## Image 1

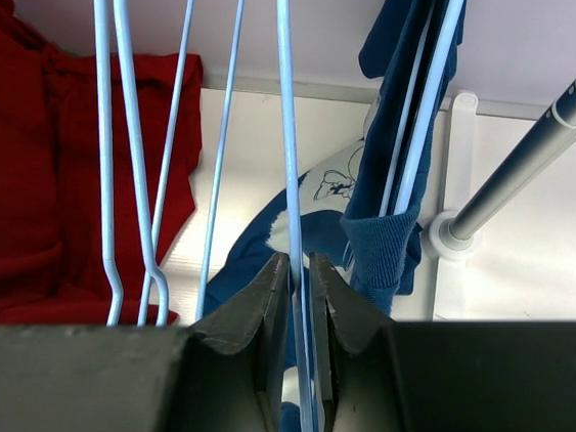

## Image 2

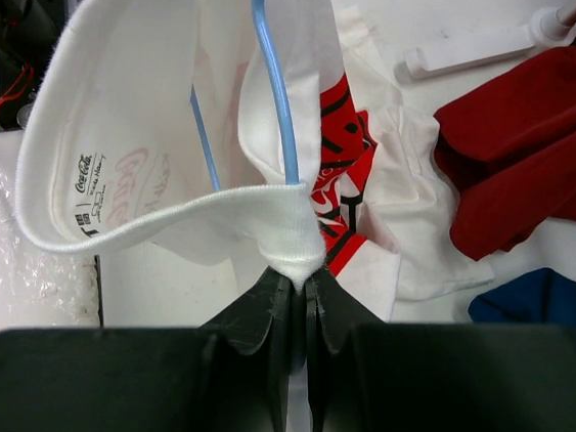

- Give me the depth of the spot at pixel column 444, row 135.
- about 0.411 m
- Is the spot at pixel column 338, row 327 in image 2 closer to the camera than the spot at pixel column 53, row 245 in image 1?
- yes
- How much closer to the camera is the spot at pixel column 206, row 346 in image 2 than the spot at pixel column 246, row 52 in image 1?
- 0.460 m
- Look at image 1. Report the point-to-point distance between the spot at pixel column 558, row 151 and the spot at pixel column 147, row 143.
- about 0.424 m
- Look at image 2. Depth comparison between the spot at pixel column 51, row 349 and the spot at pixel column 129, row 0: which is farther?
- the spot at pixel column 129, row 0
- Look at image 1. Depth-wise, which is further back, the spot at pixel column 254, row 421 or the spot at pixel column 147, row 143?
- the spot at pixel column 147, row 143
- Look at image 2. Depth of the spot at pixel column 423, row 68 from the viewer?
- about 0.438 m
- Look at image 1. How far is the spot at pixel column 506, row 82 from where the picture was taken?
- about 0.484 m
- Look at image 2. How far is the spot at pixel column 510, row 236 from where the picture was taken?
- about 0.334 m
